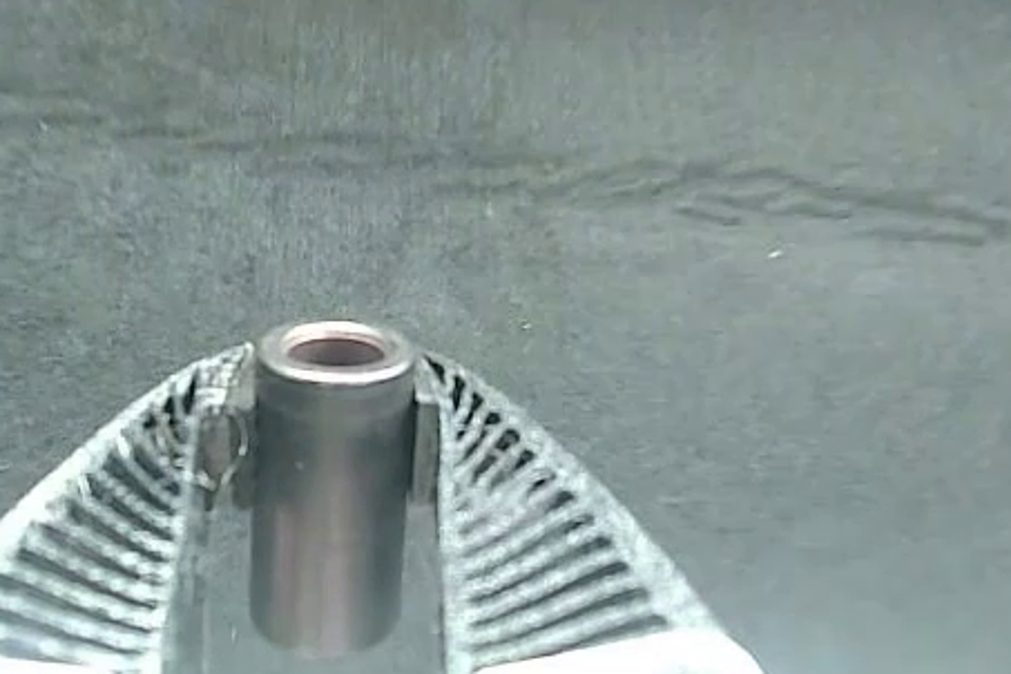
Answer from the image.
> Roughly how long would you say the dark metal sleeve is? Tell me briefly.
Looks like 40 millimeters.
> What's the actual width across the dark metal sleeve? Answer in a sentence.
It measures about 19 millimeters.
